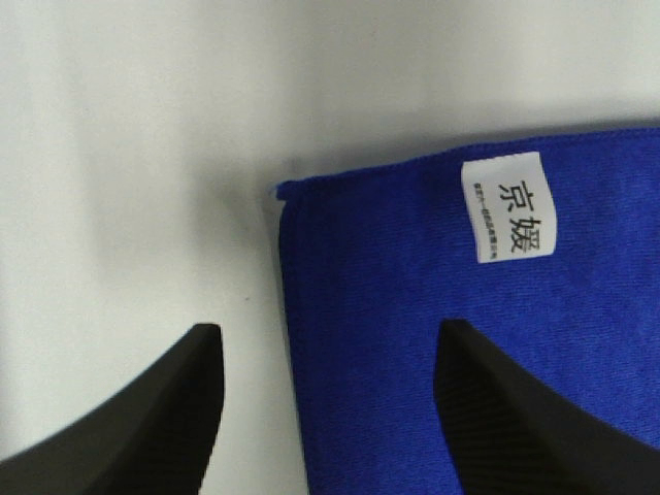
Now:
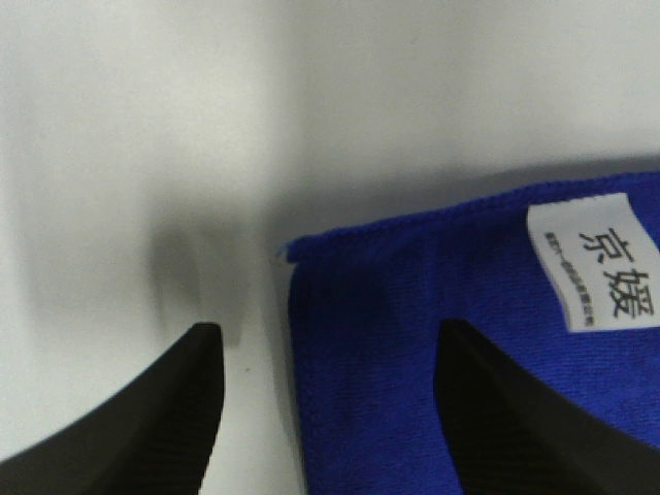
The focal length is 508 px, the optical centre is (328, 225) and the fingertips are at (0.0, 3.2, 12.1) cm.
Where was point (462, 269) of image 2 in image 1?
[415, 215]
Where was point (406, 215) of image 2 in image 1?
[368, 167]
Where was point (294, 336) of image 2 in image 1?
[283, 267]
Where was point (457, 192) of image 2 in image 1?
[409, 151]
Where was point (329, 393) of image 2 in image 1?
[312, 315]
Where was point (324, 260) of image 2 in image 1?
[305, 201]
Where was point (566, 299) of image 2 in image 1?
[480, 239]
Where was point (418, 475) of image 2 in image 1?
[384, 387]
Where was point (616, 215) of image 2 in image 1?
[528, 170]
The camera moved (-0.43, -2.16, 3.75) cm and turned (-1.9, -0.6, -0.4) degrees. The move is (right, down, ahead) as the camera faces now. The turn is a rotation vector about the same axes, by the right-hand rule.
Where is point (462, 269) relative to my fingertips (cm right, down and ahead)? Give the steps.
Match in image 1: (415, 215)
Lens distortion: small
Without the rotation = (415, 215) rotated by (1.9, 0.6, 0.4) degrees = (421, 199)
Parallax in y = 199 - 269 = -70 px
Pixels from centre = 199 - 225 = -26 px
Depth = (focal length * move down - pixels from centre * move ahead) / parallax = (508 * (-2.16) - (-26) * 3.75) / (-70) = (-1097.28 - (-97.5)) / (-70) = -999.78 / (-70) = 14.3 cm
Right of the camera = (x - centre x) * depth / focal length = (462 - 328) * 14.3 / 508 = 3.8 cm
Down from the camera = (y - centre y) * depth / focal length = (269 - 225) * 14.3 / 508 = 1.2 cm
From the fingertips = (right, down, depth) - fingertips = (3.8, 1.2, 14.3) - (0.0, 3.2, 12.1) = (3.8, -2.0, 2.2) cm
Would the fingertips close on that exact spot? no
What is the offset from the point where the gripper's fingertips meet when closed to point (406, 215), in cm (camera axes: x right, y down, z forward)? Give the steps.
Match in image 1: (368, 167)
Lens distortion: small
Without the rotation = (368, 167) rotated by (1.9, 0.6, 0.4) degrees = (374, 150)
Parallax in y = 150 - 215 = -65 px
Pixels from centre = 150 - 225 = -75 px
Depth = (focal length * move down - pixels from centre * move ahead) / parallax = (508 * (-2.16) - (-75) * 3.75) / (-65) = (-1097.28 - (-281.25)) / (-65) = -816.03 / (-65) = 12.6 cm
Right of the camera = (x - centre x) * depth / focal length = (406 - 328) * 12.6 / 508 = 1.9 cm
Down from the camera = (y - centre y) * depth / focal length = (215 - 225) * 12.6 / 508 = -0.2 cm
From the fingertips = (right, down, depth) - fingertips = (1.9, -0.2, 12.6) - (0.0, 3.2, 12.1) = (1.9, -3.4, 0.5) cm
Would the fingertips close on that exact spot? no
